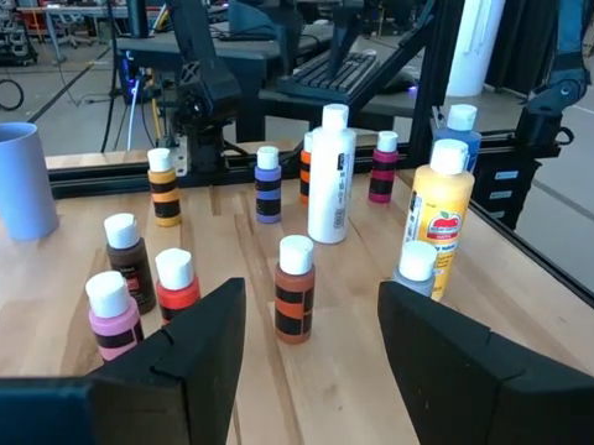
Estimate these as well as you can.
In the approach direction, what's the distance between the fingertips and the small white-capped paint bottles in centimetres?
19.0
